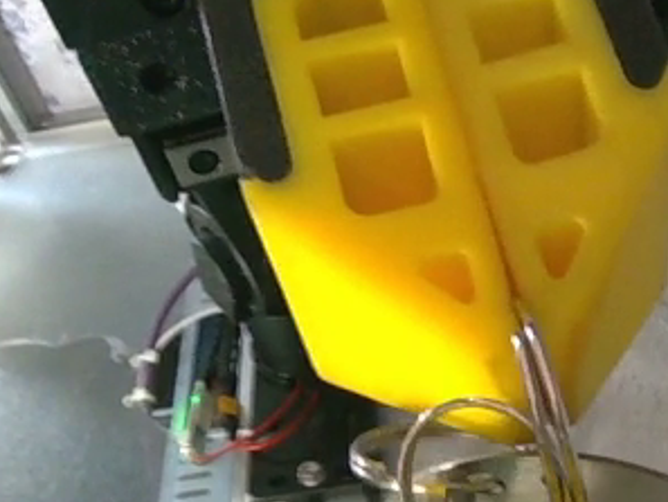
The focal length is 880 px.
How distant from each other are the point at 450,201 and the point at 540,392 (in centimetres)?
2.2

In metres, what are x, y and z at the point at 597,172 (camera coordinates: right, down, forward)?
(0.028, -0.008, 0.092)

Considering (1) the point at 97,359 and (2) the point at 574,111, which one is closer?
(2) the point at 574,111

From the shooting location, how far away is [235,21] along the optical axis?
10.8 centimetres

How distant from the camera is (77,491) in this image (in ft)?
1.612

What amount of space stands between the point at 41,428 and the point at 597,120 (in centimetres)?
49.1

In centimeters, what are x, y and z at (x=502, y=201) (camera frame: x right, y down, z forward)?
(1.8, -0.5, 9.2)

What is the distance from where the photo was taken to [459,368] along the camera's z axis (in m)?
0.090

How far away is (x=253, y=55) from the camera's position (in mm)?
106

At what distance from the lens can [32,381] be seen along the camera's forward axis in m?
0.559

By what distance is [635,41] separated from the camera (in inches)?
3.88

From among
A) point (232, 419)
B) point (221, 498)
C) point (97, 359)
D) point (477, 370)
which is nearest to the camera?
point (477, 370)

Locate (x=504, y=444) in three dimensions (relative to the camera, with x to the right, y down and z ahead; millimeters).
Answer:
(19, 22, 96)

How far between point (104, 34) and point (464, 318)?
0.080m

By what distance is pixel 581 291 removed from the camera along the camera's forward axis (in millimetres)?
89

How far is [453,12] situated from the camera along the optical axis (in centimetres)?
10.3

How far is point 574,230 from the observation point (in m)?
0.091

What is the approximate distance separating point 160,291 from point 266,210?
0.508 m

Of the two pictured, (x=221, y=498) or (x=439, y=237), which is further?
(x=221, y=498)

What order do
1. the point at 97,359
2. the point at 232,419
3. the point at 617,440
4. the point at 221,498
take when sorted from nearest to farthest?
the point at 617,440 → the point at 221,498 → the point at 232,419 → the point at 97,359

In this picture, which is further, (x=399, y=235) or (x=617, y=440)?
(x=617, y=440)
